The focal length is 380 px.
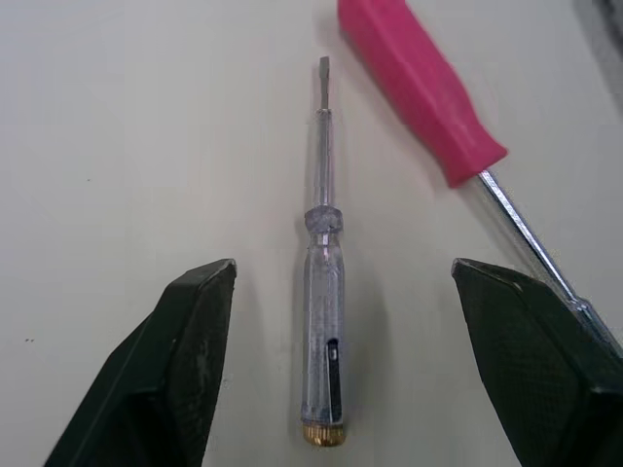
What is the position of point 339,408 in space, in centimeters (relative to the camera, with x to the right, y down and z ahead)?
(0.7, 4.8, 10.6)

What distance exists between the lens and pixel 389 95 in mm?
149

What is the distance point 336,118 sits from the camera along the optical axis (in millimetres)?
144

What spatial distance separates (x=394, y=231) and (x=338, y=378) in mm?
56

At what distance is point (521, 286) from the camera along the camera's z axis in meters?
0.07

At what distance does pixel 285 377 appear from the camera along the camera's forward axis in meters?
0.12

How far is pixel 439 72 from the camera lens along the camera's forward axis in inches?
5.22

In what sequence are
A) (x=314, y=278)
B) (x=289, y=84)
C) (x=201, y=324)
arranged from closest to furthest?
(x=201, y=324) < (x=314, y=278) < (x=289, y=84)

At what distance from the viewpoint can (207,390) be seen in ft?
0.24

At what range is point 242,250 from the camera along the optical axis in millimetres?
128

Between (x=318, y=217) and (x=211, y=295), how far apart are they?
0.160 ft

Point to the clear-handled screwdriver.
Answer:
(321,293)

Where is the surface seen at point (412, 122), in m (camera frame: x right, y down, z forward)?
(0.036, -0.041, 0.139)

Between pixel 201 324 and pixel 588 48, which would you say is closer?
pixel 201 324

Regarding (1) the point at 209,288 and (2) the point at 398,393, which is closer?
(1) the point at 209,288

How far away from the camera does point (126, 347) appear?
6.3cm

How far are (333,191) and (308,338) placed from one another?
51 millimetres
